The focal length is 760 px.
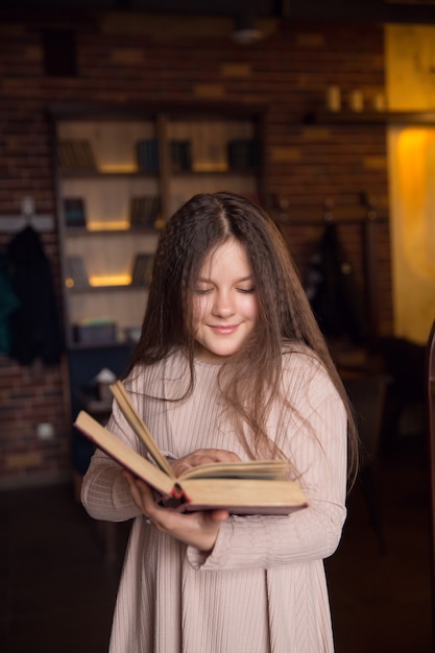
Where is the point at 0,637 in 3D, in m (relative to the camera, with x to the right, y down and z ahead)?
(-0.84, 1.20, 2.91)

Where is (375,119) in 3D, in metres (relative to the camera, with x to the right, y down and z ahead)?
(1.15, -1.51, 5.51)

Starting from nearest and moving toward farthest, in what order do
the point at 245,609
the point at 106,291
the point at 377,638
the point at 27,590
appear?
the point at 245,609, the point at 377,638, the point at 27,590, the point at 106,291

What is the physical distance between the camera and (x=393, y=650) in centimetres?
267

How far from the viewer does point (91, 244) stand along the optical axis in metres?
5.19

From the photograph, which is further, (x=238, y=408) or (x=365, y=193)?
(x=365, y=193)

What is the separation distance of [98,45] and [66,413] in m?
2.51

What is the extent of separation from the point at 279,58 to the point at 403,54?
999mm

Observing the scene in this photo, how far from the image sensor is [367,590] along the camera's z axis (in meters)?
3.16

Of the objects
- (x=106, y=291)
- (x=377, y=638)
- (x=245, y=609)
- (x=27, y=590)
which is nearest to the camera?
(x=245, y=609)

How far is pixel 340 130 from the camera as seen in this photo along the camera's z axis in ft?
18.6

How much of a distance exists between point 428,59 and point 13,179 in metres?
3.24

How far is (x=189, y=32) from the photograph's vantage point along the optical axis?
5.30 m

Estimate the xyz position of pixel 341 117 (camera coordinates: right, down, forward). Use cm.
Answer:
(89, -150, 541)

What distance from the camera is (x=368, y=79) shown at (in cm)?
568

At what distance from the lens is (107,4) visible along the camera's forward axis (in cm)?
436

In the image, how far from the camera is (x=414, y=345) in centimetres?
505

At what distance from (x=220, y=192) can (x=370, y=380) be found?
2.51 m

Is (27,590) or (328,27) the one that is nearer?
(27,590)

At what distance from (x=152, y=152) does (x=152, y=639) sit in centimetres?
426

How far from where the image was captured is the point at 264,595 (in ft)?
3.84

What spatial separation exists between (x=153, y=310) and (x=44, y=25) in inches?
169
